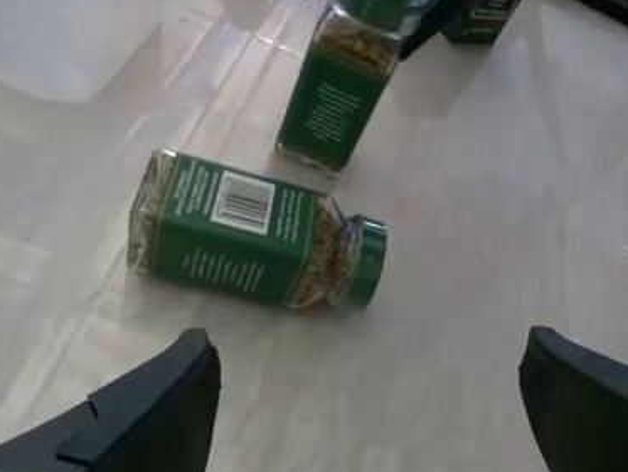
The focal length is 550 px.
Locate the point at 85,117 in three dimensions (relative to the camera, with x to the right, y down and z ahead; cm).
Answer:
(-12.0, -6.2, 28.8)

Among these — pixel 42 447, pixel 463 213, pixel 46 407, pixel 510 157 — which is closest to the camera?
pixel 42 447

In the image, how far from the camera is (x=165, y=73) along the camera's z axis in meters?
0.327

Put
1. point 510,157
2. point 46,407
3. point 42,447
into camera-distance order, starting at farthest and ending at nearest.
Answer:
point 510,157, point 46,407, point 42,447

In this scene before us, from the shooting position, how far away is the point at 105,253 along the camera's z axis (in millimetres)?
245

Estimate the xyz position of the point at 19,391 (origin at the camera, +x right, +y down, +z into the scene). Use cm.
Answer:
(-11.0, 5.8, 19.9)

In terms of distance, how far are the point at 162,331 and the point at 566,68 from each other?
445 millimetres

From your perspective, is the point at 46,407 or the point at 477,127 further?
the point at 477,127

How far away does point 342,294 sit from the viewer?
0.241 meters

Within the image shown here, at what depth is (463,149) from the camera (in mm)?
376

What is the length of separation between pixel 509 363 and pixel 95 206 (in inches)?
8.65

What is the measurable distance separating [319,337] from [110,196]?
0.396ft

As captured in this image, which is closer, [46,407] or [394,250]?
[46,407]

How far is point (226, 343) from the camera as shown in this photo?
237 millimetres

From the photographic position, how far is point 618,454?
0.243ft

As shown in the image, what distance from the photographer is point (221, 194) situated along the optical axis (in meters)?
0.229

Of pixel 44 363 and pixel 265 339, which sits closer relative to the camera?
pixel 44 363

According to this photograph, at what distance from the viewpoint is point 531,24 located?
0.535 metres

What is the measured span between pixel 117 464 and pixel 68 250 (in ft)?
0.650

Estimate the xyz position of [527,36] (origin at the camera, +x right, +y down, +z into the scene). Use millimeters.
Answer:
(200, -186, 517)

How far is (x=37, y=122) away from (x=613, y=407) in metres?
0.283

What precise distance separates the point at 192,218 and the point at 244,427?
0.087 metres

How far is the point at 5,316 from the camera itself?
0.215 metres
